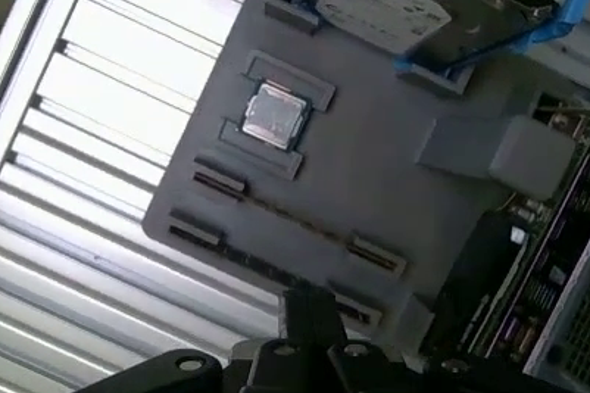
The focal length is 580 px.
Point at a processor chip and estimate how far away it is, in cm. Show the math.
Location: (275, 114)
Edges: (247, 103), (300, 127)
Span in pixels = √((300 − 247)² + (127 − 103)²) = 58 px
True span ≈ 3.5 cm
Depth = focal length × true span / span in pixels = 580 × 3.5 / 58 = 35.0 cm
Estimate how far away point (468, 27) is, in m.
0.262
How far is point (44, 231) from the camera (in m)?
0.379
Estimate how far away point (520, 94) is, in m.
0.355
